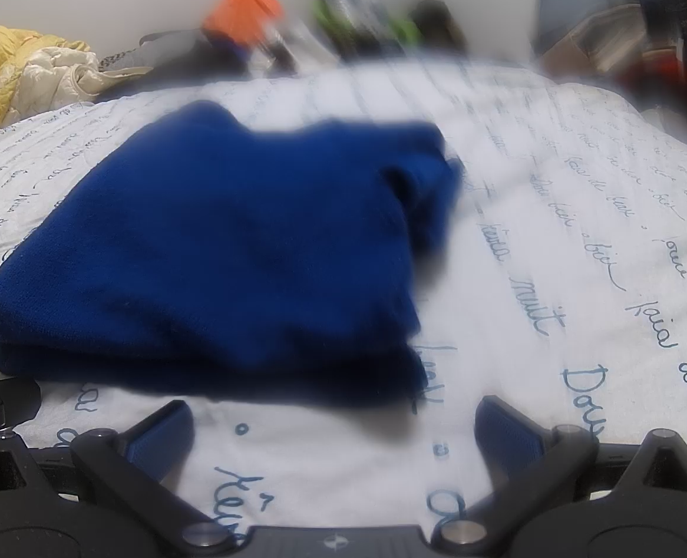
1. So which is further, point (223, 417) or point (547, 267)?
point (547, 267)
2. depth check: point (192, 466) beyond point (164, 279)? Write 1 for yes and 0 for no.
0
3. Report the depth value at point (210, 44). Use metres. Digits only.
1.013
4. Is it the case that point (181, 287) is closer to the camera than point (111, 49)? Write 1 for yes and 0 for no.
1
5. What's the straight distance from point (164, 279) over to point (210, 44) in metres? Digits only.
1.083
